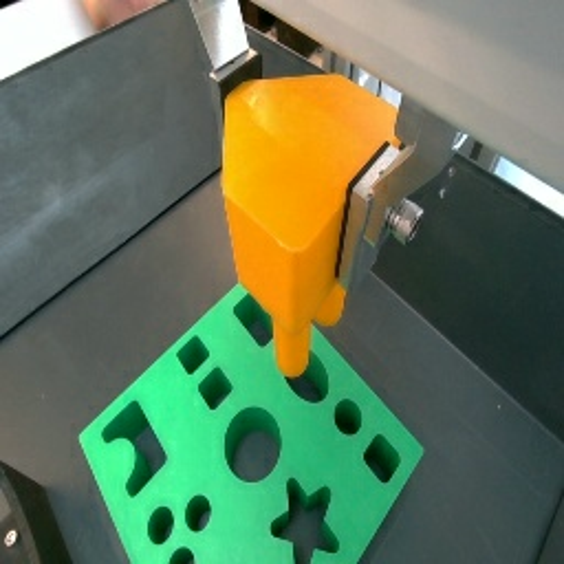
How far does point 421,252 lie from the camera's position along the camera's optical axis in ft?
1.28

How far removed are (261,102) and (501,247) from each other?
0.28 metres

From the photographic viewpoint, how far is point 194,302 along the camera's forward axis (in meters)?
0.46

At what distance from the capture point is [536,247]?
0.30 meters

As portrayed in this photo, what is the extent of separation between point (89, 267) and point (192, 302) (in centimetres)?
16.1

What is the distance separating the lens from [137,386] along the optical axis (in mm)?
348

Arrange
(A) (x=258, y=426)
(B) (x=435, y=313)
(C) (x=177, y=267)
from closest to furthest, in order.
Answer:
(A) (x=258, y=426)
(B) (x=435, y=313)
(C) (x=177, y=267)

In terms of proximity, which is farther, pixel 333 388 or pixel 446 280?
pixel 446 280

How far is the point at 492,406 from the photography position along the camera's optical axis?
0.38 meters

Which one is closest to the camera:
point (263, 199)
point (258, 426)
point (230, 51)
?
point (263, 199)

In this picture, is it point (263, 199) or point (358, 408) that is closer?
point (263, 199)

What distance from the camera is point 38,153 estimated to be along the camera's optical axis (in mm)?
420

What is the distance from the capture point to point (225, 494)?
29.9cm

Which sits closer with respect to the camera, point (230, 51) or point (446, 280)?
point (230, 51)

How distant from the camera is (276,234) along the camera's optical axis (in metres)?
0.11

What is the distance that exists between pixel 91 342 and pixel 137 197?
17.4cm

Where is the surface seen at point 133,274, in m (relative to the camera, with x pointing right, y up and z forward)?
(-0.200, 0.008, 0.481)

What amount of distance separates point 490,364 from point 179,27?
0.52 metres

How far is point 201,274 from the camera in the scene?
1.565ft

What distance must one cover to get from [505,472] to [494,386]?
0.236 feet

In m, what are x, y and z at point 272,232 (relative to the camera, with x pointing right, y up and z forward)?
(-0.001, 0.012, 0.112)

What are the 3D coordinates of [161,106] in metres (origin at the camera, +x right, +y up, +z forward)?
(-0.166, 0.192, 0.500)

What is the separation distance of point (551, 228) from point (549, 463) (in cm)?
19.0
